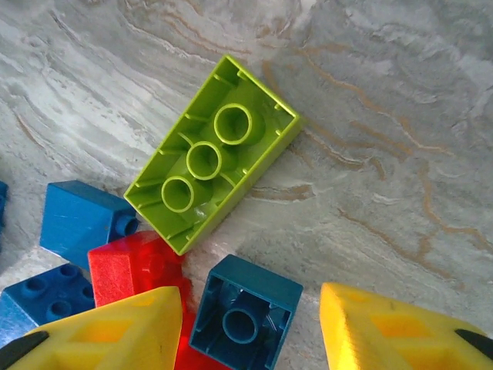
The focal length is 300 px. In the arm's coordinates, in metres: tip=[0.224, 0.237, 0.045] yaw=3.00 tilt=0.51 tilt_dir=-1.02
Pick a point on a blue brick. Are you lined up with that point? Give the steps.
Blue brick: at (249, 304)
Spot straight below the gripper: (262, 284)
Gap right in the picture ~ -0.005 m
Gap up in the picture ~ -0.008 m
Picture right, in the arm's axes = (cos(yaw), sin(yaw)) = (cos(3.00), sin(3.00)) = (-0.990, 0.141)
Picture up, in the arm's axes = (-sin(yaw), cos(yaw)) = (-0.141, -0.990)
Move = gap right * picture right + gap up * picture up = -0.005 * (-0.990, 0.141) + (-0.008) * (-0.141, -0.990) = (0.006, 0.007) m
New position = tip + move = (0.224, 0.237) + (0.006, 0.007) = (0.230, 0.244) m
Length of the move = sqrt(0.006**2 + 0.007**2) = 0.009 m
Lined up (within 0.02 m)? 0.009 < 0.02, so yes
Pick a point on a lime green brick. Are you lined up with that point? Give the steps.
Lime green brick: at (236, 126)
Spot straight below the gripper: (262, 284)
Gap right in the picture ~ -0.010 m
Gap up in the picture ~ 0.055 m
Picture right, in the arm's axes = (cos(yaw), sin(yaw)) = (cos(3.00), sin(3.00)) = (-0.990, 0.141)
Picture up, in the arm's axes = (-sin(yaw), cos(yaw)) = (-0.141, -0.990)
Move = gap right * picture right + gap up * picture up = -0.010 * (-0.990, 0.141) + 0.055 * (-0.141, -0.990) = (0.002, -0.056) m
New position = tip + move = (0.224, 0.237) + (0.002, -0.056) = (0.226, 0.181) m
Length of the move = sqrt(0.002**2 + (-0.056)**2) = 0.056 m
Lined up (within 0.02 m)? 0.056 >= 0.02, so no
